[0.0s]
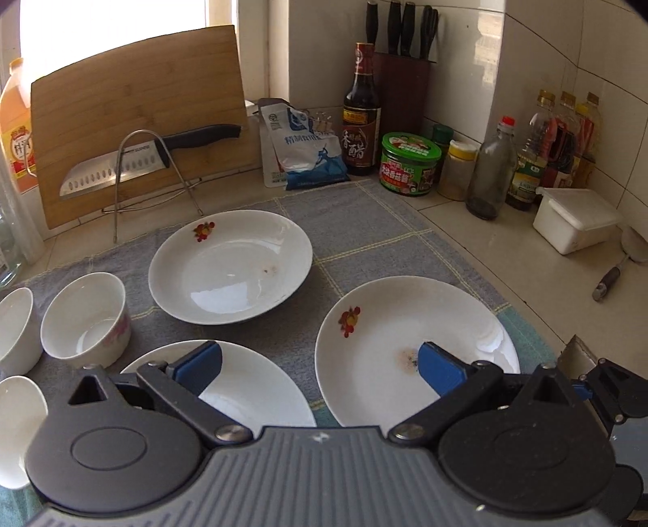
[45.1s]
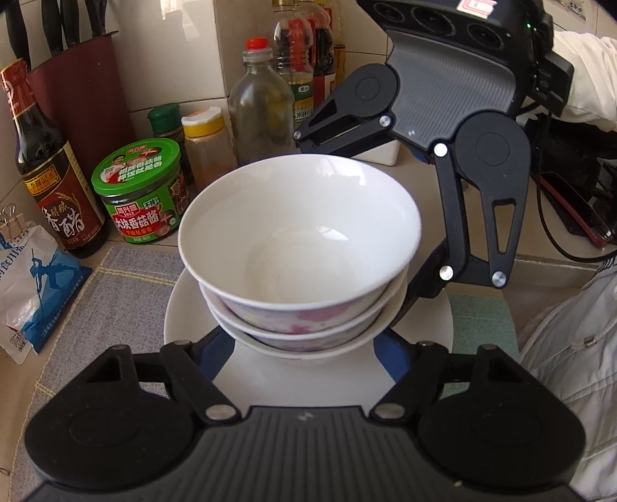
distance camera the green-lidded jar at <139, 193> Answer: 9.3 inches
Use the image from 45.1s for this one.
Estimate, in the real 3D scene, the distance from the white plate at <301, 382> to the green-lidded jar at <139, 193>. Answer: 8.7 inches
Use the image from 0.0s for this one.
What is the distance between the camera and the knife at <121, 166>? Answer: 13.8 inches
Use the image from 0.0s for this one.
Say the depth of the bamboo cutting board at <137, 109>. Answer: 13.4 inches
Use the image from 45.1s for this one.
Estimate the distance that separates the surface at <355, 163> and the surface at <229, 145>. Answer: 8.3 inches
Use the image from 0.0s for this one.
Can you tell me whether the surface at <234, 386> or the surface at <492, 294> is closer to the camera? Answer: the surface at <234, 386>
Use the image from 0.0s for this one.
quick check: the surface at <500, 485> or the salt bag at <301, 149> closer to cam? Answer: the surface at <500, 485>
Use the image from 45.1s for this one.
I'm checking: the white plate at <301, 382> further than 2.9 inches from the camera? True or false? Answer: true
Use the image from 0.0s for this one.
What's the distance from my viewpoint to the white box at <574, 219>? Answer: 13.3 inches
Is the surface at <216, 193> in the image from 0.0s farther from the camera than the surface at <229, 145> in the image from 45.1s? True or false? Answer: true
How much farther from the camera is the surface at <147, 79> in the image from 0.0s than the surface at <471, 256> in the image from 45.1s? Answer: 8.2 inches
